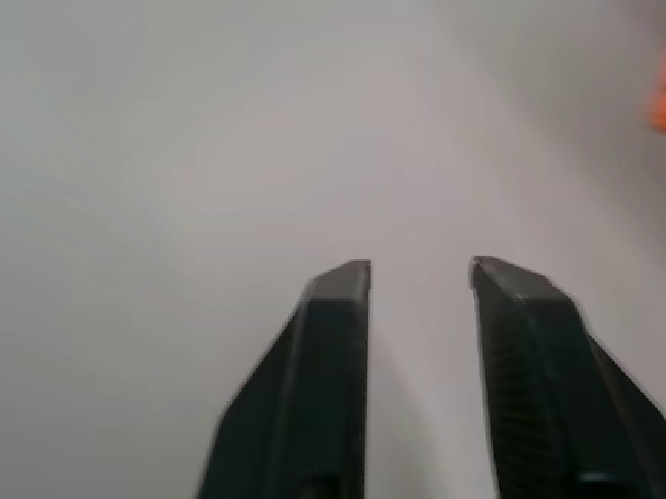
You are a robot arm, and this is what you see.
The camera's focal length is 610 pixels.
Give an estimate of the distance between pixel 656,426 and pixel 505,327.
(A) 0.041 metres
(B) 0.021 metres
Answer:
B
Tell me how far into the scene pixel 586,340 sits, measured from the camera.
(A) 0.045 metres
(B) 0.097 metres
(C) 0.066 metres
Answer:
C
What's the distance from my viewpoint to pixel 544,286?
(A) 0.118 metres
(B) 0.077 metres
Answer:
B
Based on this photo, what's the distance between pixel 580,333 and pixel 315,401?
(A) 0.008 metres
(B) 0.031 metres
(C) 0.059 metres
(D) 0.016 metres
Answer:
B
